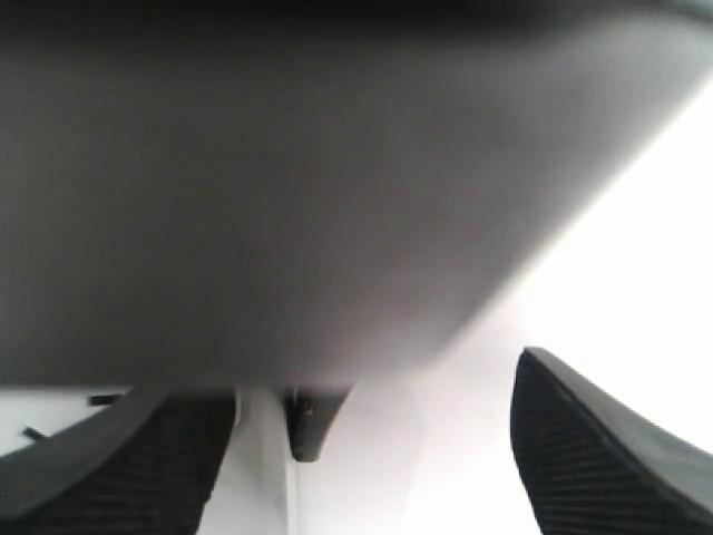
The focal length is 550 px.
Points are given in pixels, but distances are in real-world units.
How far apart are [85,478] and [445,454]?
10.1cm

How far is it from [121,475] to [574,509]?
0.07 metres

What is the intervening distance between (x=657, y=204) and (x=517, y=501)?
0.10 meters

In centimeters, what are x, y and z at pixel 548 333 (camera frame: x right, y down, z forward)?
(5.4, 2.6, 15.3)

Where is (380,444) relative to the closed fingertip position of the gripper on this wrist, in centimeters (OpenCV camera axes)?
(0.5, 1.9, 2.3)

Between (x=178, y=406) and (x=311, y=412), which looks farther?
(x=311, y=412)

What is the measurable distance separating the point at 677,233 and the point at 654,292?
0.02 meters

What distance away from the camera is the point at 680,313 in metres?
0.16

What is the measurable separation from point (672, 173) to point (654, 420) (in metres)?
0.07

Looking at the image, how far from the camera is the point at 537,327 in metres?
0.15

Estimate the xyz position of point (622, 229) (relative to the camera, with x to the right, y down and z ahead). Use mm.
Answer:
(79, -4, 163)

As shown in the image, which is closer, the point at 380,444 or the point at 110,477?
the point at 110,477

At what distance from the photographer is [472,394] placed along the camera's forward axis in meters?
0.15

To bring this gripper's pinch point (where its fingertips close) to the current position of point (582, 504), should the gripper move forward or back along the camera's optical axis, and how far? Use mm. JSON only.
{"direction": "back", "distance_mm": 37}

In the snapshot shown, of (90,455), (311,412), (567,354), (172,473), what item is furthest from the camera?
(567,354)

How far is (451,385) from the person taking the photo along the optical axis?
148 millimetres

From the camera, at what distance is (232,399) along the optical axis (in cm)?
12.6

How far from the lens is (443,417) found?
0.15 m

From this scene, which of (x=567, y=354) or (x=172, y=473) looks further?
(x=567, y=354)

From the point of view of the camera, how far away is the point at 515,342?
0.11 metres

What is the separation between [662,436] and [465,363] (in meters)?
0.07

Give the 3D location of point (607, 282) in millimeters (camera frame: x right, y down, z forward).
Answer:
(72, 12, 158)

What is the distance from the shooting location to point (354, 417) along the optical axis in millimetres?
144

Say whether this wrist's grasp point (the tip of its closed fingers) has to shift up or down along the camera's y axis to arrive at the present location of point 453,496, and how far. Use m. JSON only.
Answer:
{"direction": "down", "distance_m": 0.031}

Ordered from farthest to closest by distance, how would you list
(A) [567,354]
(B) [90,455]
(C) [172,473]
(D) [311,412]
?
(A) [567,354] → (D) [311,412] → (C) [172,473] → (B) [90,455]

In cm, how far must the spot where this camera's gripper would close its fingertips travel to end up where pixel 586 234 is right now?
8.6

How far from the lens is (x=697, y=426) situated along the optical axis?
0.15 m
